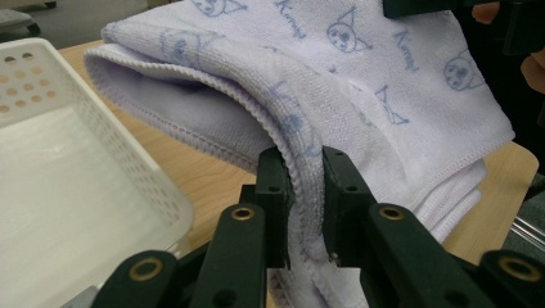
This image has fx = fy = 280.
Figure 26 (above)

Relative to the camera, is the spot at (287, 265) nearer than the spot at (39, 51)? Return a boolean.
true
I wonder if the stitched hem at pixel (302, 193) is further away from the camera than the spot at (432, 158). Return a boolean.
false
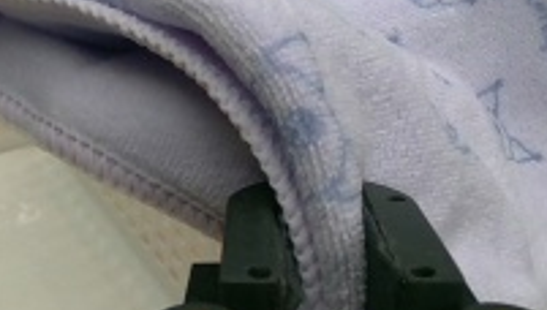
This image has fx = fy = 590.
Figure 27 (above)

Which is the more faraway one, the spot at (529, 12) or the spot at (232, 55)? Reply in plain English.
The spot at (529, 12) sits farther back.
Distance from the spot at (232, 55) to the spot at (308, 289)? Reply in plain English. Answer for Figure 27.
My estimate is 0.040 m.
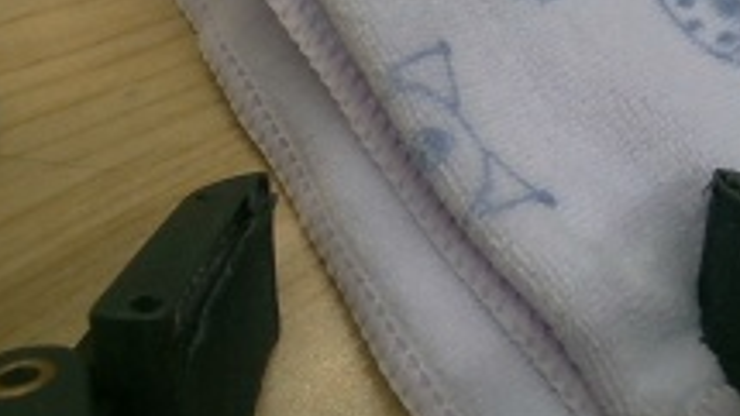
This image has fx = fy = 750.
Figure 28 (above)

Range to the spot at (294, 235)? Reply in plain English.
The camera is 0.110 m from the spot at (294, 235).
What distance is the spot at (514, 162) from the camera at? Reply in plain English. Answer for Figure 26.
Roughly 0.359 m from the viewpoint.
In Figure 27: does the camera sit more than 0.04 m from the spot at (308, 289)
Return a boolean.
true
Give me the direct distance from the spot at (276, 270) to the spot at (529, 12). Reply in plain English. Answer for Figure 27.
That's roughly 0.144 m.
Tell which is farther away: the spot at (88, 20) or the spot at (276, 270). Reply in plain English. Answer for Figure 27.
It would be the spot at (88, 20).
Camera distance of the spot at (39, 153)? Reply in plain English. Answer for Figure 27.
It's 0.397 m away.
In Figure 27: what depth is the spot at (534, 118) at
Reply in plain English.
The camera is 0.183 m from the spot at (534, 118).
